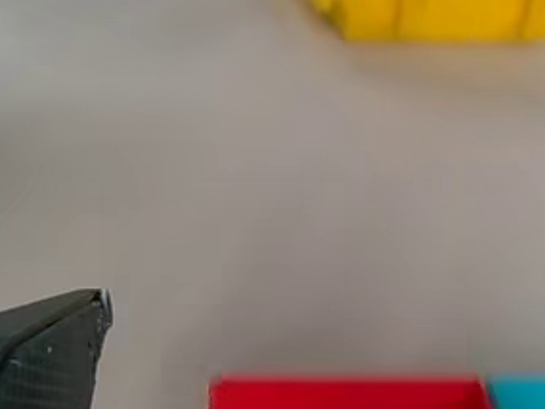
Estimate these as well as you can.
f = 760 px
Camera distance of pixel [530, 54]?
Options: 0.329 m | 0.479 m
0.479 m
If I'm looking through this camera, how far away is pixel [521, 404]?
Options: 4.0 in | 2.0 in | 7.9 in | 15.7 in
7.9 in
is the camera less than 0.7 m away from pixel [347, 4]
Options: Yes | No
Yes
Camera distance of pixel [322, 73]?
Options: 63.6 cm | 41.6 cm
41.6 cm
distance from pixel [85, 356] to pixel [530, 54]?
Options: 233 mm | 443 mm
443 mm
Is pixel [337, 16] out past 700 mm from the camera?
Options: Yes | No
No
